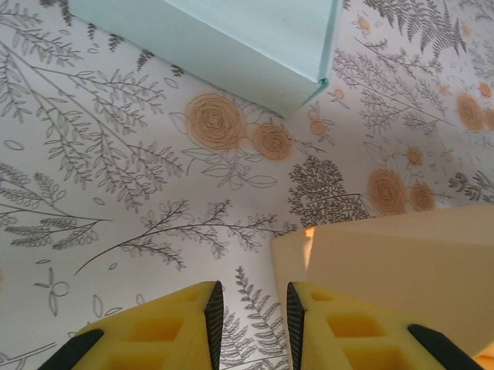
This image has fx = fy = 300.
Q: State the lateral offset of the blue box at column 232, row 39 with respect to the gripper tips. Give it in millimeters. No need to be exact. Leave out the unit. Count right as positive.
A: -12
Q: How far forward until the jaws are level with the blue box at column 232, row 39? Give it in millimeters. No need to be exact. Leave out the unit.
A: 113
